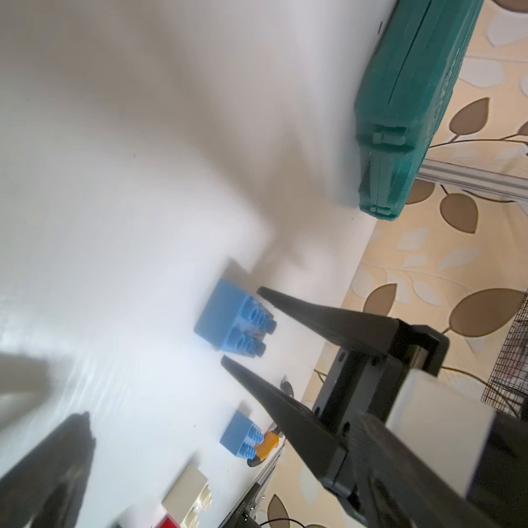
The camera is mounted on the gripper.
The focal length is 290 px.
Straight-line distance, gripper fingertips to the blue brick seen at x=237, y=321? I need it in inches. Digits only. 2.5
